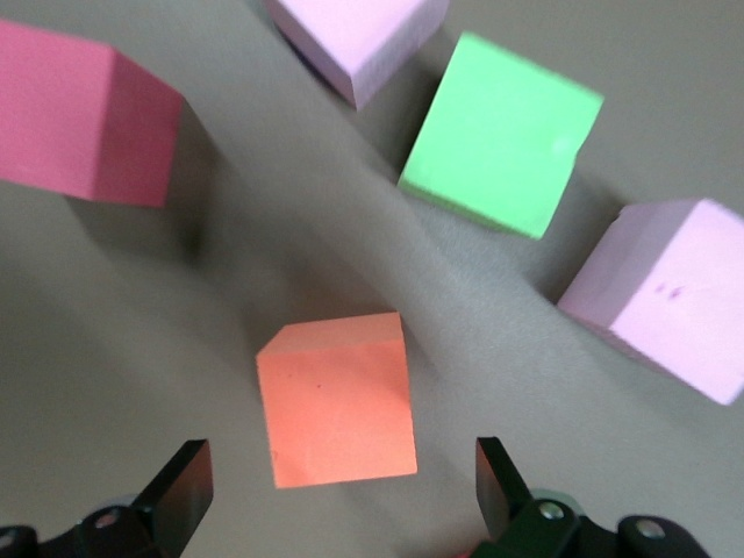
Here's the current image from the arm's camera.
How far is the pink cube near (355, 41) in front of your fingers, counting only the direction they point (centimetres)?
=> 2.0 centimetres
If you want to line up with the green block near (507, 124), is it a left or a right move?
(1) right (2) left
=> 1
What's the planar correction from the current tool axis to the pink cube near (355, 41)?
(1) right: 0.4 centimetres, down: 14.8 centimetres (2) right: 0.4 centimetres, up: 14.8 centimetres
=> 2
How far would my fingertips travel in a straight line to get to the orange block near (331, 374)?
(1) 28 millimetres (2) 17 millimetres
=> 1
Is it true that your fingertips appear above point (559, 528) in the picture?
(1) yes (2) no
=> 1
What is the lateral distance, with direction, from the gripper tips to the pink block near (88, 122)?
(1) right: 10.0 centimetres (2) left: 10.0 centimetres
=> 2
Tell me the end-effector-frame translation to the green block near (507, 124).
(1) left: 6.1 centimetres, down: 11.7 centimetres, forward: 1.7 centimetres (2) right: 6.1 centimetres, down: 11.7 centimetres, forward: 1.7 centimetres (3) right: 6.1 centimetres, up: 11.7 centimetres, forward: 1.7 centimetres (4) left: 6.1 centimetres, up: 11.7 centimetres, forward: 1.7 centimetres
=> 3
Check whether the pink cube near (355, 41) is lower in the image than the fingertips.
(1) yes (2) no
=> 2
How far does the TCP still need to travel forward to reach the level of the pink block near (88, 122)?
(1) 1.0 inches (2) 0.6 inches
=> 1
